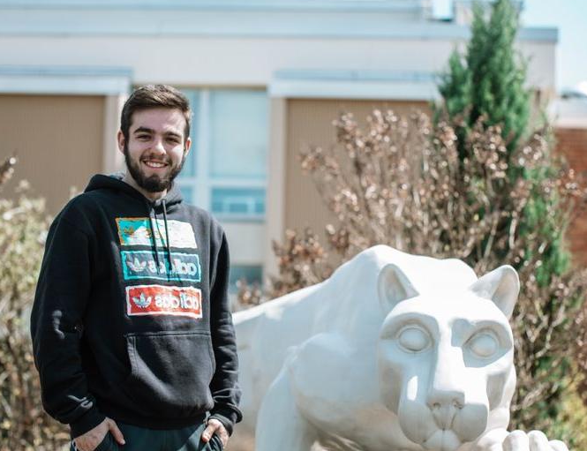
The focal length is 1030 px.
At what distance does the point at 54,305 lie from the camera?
2835 mm

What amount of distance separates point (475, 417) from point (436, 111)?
572 centimetres

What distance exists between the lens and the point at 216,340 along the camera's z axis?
3.28 meters

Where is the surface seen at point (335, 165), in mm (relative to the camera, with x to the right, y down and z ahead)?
(294, -417, 7127)

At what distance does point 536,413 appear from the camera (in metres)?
7.24

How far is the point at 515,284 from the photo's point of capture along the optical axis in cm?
364

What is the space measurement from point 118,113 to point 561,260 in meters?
6.75

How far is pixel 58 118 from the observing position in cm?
1305

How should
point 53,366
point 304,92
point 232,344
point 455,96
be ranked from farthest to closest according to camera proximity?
point 304,92
point 455,96
point 232,344
point 53,366

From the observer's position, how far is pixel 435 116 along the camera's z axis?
8715 millimetres

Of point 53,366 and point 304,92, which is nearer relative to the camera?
point 53,366

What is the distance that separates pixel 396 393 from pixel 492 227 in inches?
157

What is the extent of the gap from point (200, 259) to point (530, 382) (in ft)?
12.9

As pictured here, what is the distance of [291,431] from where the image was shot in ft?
12.8

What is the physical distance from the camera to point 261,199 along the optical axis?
13209mm

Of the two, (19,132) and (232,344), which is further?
(19,132)

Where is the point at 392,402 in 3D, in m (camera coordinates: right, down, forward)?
(0.34, 0.60, 3.52)

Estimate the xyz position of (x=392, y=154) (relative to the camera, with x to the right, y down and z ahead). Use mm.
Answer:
(673, -481, 6986)

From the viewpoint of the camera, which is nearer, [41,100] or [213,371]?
[213,371]

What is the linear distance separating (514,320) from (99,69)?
815 cm

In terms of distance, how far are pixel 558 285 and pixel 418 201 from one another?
1.14m

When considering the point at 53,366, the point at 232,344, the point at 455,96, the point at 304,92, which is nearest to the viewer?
the point at 53,366

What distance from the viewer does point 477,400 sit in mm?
3234
